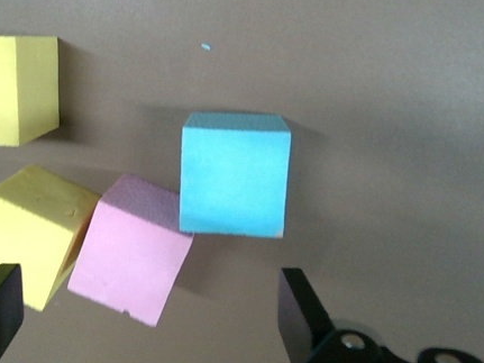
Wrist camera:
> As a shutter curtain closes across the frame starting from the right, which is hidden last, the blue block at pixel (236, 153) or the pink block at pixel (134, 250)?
the pink block
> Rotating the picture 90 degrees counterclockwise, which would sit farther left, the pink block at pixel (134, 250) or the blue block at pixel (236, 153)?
the blue block
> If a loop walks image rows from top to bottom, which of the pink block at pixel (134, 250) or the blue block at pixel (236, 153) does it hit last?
the pink block
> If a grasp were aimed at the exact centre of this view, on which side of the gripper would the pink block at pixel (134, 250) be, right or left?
left
